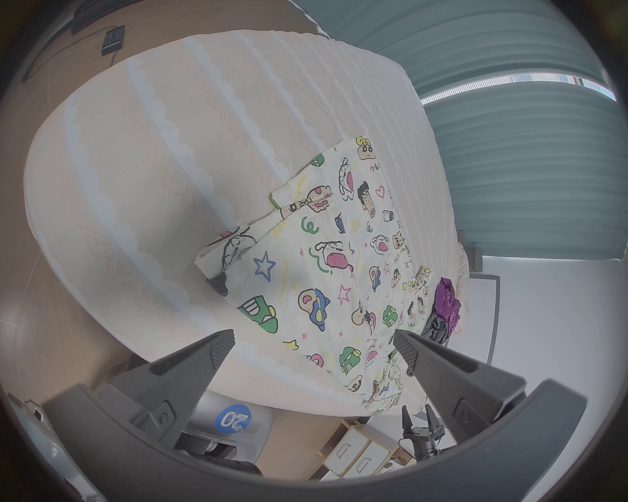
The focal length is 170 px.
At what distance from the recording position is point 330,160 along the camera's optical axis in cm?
21.5

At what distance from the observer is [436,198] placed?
0.666 m

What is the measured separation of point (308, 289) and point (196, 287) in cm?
11.0

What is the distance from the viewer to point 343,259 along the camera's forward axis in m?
0.200

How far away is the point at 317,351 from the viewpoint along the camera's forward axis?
7.64 inches

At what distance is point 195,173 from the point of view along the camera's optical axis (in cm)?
11.8

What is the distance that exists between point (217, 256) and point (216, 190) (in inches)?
2.39

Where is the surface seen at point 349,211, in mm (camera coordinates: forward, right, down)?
(238, 52, -56)

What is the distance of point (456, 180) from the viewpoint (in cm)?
117.5

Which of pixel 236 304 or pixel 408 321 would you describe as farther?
pixel 408 321

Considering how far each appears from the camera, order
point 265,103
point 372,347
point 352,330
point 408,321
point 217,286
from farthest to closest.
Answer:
point 408,321, point 372,347, point 352,330, point 265,103, point 217,286

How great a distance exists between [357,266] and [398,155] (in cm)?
34.4

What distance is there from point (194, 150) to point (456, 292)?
161.6 centimetres

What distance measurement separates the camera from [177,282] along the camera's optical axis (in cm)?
11.1

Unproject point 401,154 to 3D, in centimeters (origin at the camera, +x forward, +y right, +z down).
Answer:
(39.5, 24.3, -26.5)

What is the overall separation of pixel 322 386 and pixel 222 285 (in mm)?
217

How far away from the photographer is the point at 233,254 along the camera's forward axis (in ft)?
0.408

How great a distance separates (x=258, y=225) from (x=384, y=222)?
0.252 meters

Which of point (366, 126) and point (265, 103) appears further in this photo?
point (366, 126)

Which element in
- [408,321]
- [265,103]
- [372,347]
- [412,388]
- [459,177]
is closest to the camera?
[265,103]

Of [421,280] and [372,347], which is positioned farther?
[421,280]

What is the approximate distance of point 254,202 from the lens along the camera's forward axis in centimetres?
15.5

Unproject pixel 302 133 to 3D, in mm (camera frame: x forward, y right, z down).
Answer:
(191, -14, -151)
